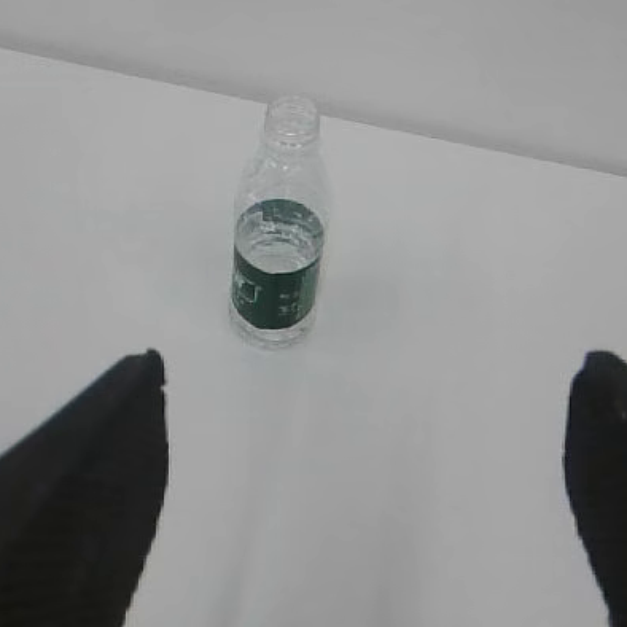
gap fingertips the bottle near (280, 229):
13.0 in
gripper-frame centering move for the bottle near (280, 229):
left by 1.7 in, down by 4.7 in
